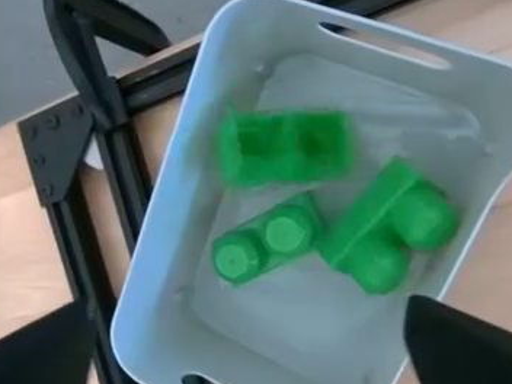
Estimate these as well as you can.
Prompt: In the frame, which way do you look from the pale tray at (170, 248) to find the black frame rail at (118, 189): down or up?
Response: up

Prompt: Does the black frame rail at (118, 189) have to move left or right to be centred horizontally in the picture?
Response: right

Prompt: gripper too close to the pale tray at (170, 248). which way should it move sideways, left or right?
Response: right

Prompt: Hey, if I nudge the gripper 40 centimetres forward, are the fingertips going to end up past the black frame rail at (118, 189)? Reply YES or NO.
Response: YES

